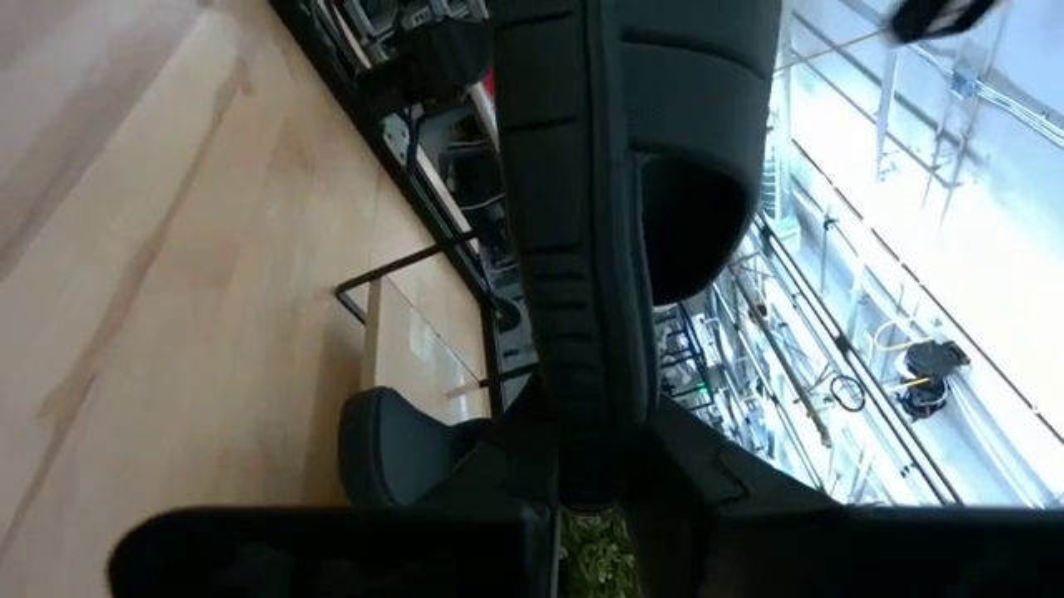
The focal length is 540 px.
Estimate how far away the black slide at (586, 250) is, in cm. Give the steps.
True span ≈ 1.9 cm
Endpoints: (517, 258), (643, 245)
Span in pixels = √((643 - 517)² + (258 - 245)²) = 127 px
Depth = focal length × true span / span in pixels = 540 × 1.9 / 127 = 8.1 cm
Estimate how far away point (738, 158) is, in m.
0.084
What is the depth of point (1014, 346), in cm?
320.0
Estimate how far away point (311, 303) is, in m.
0.420
